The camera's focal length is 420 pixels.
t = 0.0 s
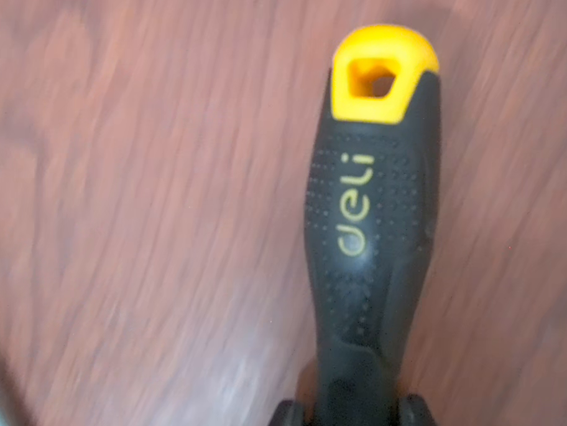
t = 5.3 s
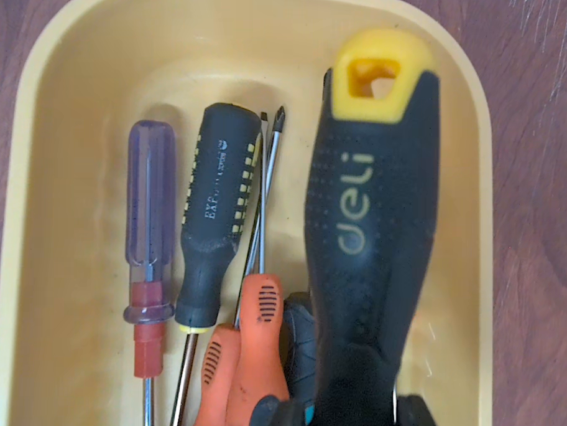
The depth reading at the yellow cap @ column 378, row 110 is 3.3 inches.
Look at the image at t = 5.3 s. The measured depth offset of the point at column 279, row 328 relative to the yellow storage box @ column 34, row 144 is 1.4 inches.
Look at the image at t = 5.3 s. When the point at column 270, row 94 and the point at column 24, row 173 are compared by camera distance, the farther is the point at column 270, row 94.
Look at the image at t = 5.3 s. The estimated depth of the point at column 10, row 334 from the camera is 5.6 inches.
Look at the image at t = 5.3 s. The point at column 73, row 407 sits 6.9 inches from the camera.
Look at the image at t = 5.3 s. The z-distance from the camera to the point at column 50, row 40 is 5.7 inches.
